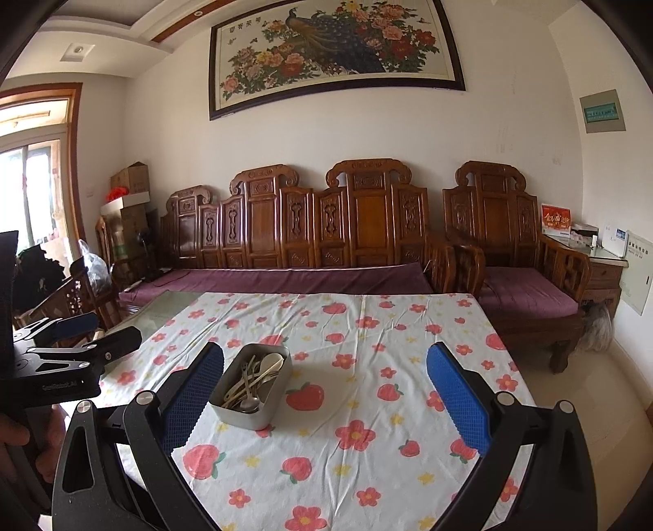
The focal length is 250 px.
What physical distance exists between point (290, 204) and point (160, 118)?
1.572 m

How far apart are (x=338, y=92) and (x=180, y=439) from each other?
5.642ft

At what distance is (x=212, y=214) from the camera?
1691mm

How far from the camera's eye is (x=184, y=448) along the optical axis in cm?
33.0

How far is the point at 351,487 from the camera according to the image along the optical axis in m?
0.274

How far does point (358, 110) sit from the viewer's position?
130.2cm

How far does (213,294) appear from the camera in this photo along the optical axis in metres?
0.993

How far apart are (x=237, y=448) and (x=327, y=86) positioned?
5.788ft

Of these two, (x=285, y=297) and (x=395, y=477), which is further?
(x=285, y=297)

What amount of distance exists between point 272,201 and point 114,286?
1.369 m

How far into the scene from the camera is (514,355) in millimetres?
834

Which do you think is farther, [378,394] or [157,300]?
[157,300]

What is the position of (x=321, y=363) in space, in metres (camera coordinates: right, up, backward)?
(-0.008, -0.206, -0.566)

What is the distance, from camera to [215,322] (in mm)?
783

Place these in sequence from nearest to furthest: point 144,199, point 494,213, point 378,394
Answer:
point 378,394
point 494,213
point 144,199

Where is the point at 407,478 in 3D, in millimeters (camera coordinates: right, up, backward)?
(126, -308, -273)

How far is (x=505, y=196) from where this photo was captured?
1.201 meters
